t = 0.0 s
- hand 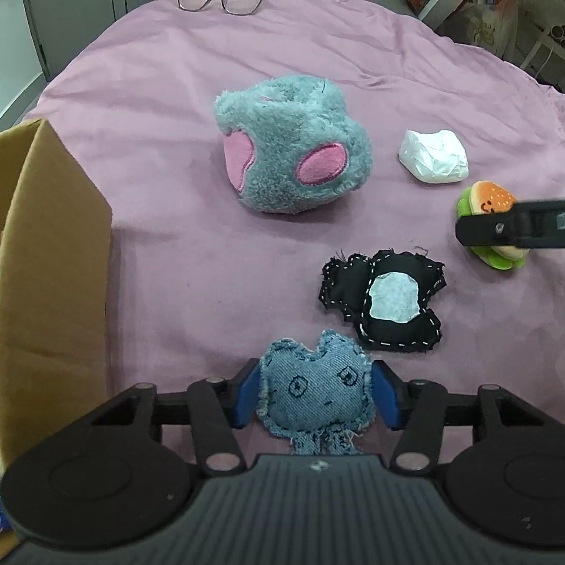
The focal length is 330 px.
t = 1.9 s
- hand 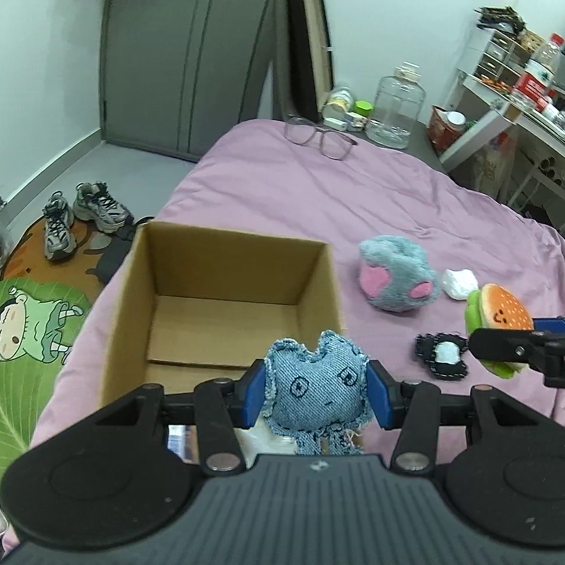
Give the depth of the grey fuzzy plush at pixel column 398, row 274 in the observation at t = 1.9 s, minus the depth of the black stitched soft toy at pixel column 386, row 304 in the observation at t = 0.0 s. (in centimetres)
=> 16.9 cm
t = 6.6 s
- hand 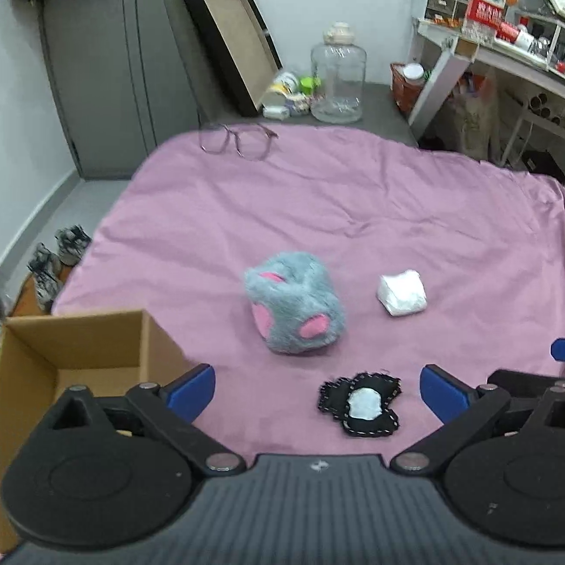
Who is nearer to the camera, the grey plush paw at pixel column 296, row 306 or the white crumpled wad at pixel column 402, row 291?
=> The grey plush paw
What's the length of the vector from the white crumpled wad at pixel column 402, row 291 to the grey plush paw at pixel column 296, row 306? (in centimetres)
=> Approx. 11.4 cm
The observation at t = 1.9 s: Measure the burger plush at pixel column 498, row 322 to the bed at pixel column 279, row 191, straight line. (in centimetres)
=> Approx. 35.4 cm
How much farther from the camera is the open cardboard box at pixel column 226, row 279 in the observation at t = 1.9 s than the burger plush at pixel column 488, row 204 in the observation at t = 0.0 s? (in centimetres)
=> 10.5 cm
